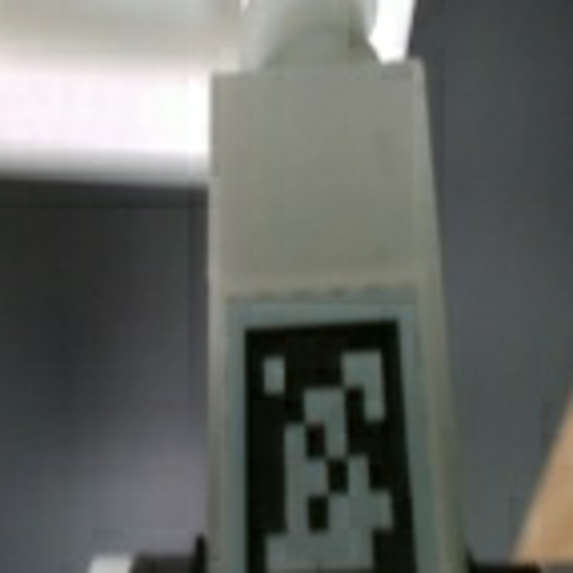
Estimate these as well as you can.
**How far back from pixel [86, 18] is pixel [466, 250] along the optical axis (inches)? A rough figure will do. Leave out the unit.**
3

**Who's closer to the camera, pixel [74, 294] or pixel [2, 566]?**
pixel [74, 294]

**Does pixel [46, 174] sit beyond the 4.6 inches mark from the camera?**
Yes.

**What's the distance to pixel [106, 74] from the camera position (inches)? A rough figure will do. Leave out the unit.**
9

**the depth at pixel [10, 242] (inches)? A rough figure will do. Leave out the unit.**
11

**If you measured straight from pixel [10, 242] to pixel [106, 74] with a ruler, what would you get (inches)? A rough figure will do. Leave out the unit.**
3

